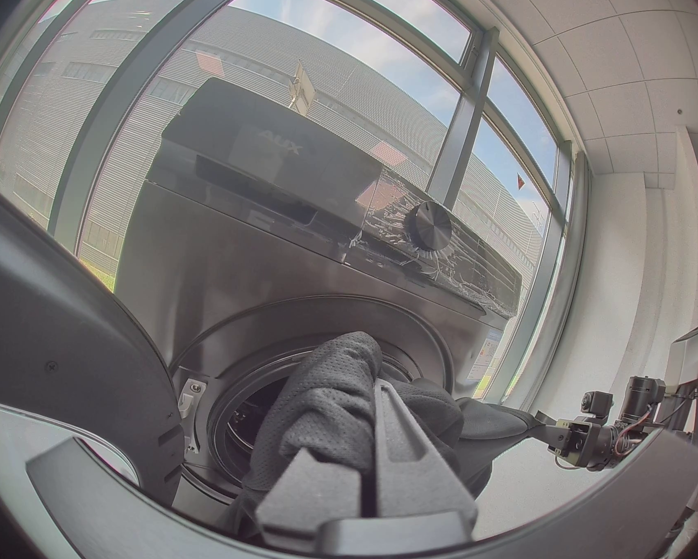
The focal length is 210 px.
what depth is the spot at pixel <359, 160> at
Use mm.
206 millimetres
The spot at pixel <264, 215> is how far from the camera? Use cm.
18 centimetres
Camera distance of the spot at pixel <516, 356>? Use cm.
153 centimetres
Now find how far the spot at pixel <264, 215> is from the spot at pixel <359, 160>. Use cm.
11 centimetres
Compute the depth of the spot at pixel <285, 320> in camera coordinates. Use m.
0.22 metres
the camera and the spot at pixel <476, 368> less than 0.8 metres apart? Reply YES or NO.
YES
